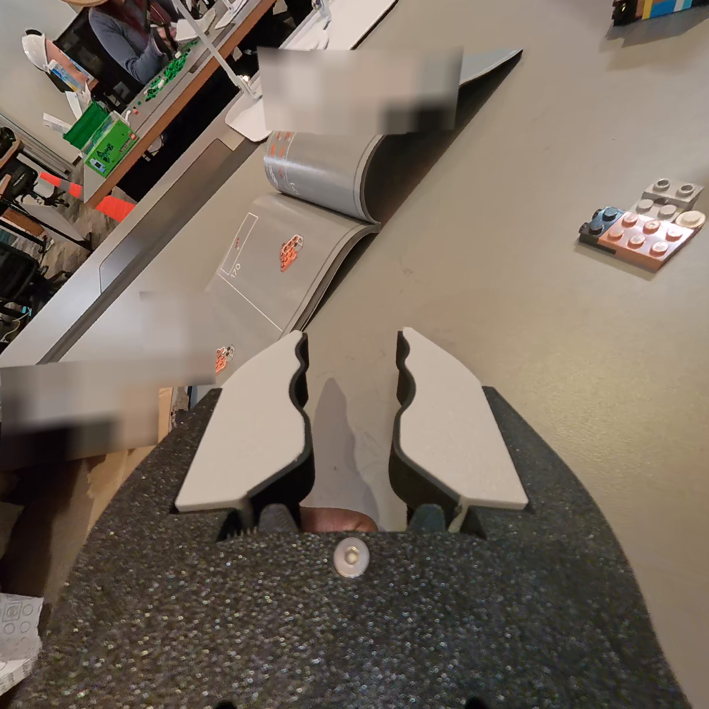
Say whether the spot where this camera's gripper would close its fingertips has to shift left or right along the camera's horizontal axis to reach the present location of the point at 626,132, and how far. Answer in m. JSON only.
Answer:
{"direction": "right", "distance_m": 0.138}

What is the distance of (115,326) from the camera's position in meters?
0.343

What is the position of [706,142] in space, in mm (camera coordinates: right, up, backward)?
(155, 93, -131)

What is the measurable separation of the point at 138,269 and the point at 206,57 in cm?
141.7

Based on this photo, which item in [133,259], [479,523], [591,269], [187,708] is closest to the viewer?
[187,708]

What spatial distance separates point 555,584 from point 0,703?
344mm

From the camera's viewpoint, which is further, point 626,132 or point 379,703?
point 626,132

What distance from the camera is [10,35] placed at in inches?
183.06

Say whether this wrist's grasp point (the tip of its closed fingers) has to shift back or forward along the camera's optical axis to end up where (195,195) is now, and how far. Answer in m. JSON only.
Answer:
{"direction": "forward", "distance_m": 0.234}

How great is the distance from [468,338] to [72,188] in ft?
11.520

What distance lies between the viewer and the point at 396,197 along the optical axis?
0.209m

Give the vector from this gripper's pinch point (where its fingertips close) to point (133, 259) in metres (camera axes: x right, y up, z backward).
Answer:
(-0.293, 0.117, -0.250)

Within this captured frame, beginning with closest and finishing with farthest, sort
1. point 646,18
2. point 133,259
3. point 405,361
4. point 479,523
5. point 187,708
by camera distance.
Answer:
point 187,708, point 479,523, point 405,361, point 646,18, point 133,259

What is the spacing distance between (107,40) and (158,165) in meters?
0.822

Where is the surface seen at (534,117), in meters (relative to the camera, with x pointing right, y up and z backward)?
(0.109, 0.143, -0.180)

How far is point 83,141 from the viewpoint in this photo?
138.8 cm

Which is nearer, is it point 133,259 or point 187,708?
point 187,708

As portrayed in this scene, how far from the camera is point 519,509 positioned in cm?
6.1

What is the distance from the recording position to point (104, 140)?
1166 mm

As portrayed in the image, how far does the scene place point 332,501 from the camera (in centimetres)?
14.8

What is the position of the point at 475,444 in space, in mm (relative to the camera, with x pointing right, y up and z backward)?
(30, -22, -74)

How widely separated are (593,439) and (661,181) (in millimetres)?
112

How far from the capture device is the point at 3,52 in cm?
472.2

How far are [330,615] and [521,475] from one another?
4.9cm

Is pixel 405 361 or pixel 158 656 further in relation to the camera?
pixel 405 361

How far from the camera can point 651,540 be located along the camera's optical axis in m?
0.095

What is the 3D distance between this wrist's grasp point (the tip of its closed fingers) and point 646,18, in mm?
245
